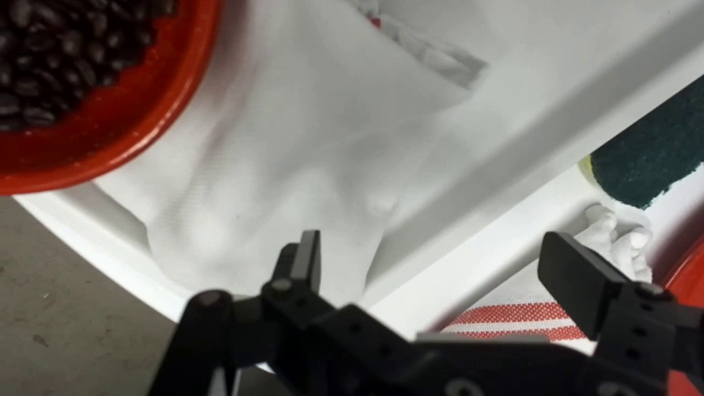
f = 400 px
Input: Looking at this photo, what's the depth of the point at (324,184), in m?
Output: 0.174 m
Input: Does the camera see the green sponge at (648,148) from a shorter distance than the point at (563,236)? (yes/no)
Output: no
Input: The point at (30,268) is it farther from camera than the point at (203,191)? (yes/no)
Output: yes
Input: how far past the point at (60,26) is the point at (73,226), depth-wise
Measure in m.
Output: 0.037 m
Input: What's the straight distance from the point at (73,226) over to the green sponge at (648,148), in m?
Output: 0.272 m
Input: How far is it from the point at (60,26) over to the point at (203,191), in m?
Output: 0.077 m
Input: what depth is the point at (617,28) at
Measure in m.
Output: 0.181 m
